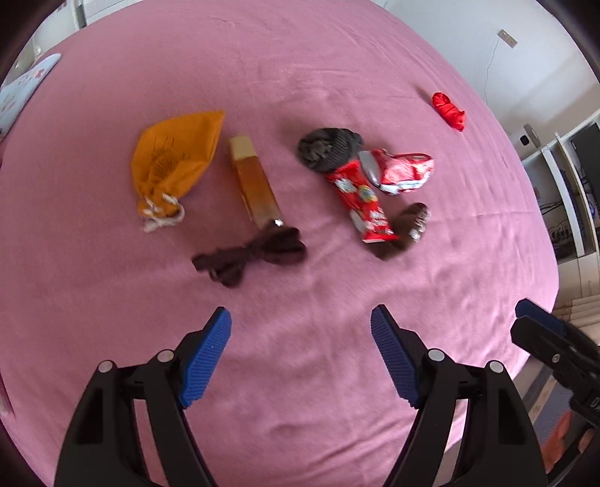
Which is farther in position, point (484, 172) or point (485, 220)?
point (484, 172)

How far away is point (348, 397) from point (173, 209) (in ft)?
0.895

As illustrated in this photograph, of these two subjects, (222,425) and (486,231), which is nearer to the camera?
(222,425)

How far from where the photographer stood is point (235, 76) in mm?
285

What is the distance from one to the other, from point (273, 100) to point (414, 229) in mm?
262

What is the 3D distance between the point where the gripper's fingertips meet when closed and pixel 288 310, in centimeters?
9.7

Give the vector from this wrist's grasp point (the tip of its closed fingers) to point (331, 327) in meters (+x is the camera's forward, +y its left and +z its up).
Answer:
(0.096, -0.032, -0.045)

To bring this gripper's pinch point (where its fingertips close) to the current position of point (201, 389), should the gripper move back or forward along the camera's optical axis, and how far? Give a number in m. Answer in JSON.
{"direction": "back", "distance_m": 0.060}

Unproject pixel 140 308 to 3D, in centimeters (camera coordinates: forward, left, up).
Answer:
(19.3, 16.8, -6.0)

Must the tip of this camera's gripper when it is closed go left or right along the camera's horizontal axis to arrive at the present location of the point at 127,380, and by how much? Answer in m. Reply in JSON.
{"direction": "left", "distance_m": 0.065}

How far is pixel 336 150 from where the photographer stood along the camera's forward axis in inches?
9.25

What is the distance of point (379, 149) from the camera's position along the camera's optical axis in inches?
10.83

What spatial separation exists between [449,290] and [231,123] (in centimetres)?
37.3

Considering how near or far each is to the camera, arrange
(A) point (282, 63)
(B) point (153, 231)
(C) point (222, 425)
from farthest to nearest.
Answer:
(A) point (282, 63)
(B) point (153, 231)
(C) point (222, 425)

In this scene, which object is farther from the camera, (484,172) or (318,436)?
(484,172)

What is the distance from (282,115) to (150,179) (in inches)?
7.58

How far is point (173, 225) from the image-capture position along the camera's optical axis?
0.724 ft

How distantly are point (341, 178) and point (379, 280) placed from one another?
0.124m

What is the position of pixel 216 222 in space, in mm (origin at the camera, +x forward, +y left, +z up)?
(231, 89, 30)

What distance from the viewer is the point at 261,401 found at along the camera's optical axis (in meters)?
0.193

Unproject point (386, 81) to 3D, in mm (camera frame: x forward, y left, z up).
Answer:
(363, -180, 354)

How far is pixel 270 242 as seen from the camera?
220 mm

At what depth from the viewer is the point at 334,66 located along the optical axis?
340 millimetres

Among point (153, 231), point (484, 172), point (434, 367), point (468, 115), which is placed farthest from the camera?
point (468, 115)

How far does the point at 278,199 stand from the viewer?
24.9 cm

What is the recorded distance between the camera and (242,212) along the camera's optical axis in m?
0.238

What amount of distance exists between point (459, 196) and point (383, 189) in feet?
0.566
